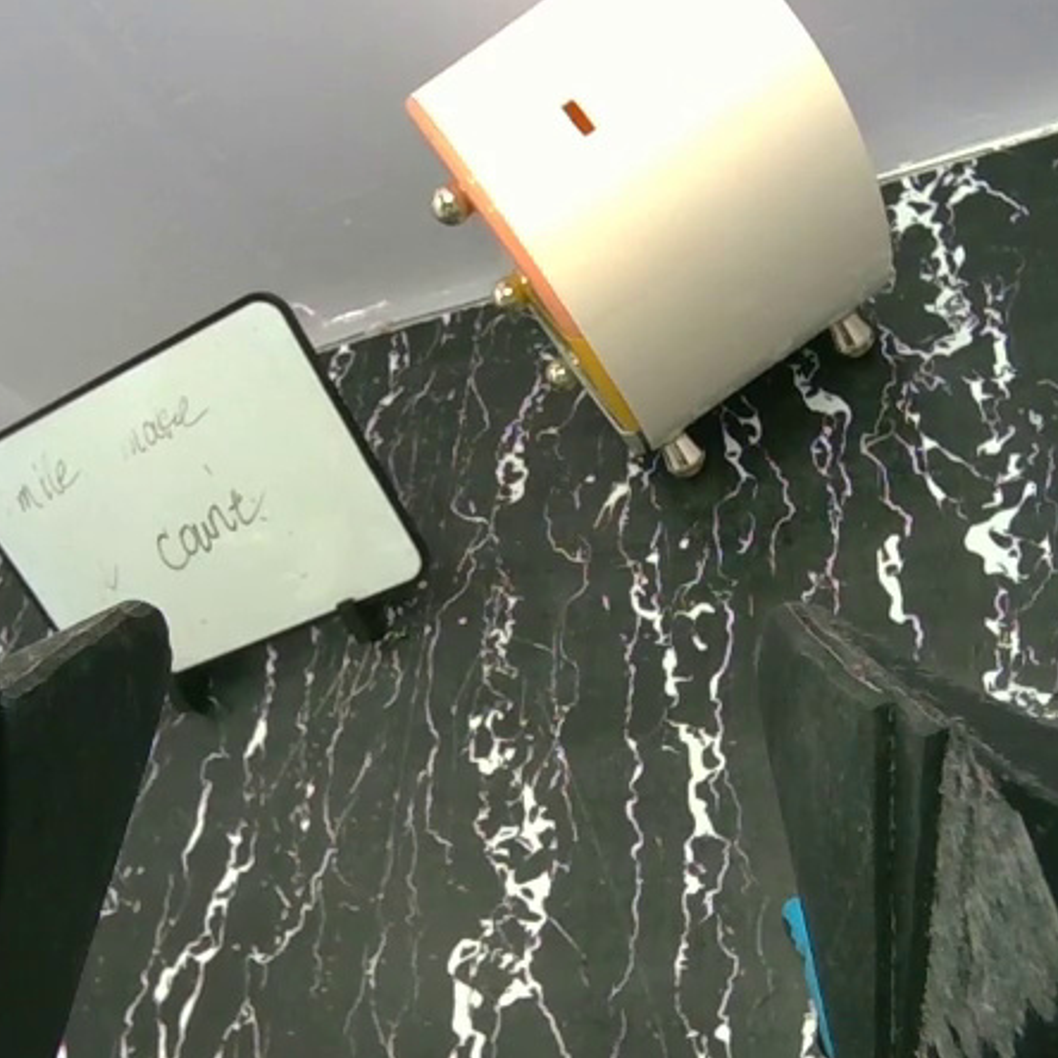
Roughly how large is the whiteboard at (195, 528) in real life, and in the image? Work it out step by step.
Actual span ≈ 20.5 cm
Edge pixels: (109, 371), (257, 641)
Span in the image = √((257 − 109)² + (641 − 371)²) = 308 px
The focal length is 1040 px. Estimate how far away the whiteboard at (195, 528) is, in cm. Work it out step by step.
Distance from the camera = focal length × actual span / span in the image = 1040 × 20.5 / 308 = 69.2 cm
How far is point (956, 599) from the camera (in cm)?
52.9
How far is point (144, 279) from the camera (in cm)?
90.5
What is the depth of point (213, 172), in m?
0.80
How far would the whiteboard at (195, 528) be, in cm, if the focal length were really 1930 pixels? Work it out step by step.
Distance from the camera = focal length × actual span / span in the image = 1930 × 20.5 / 308 = 128.5 cm
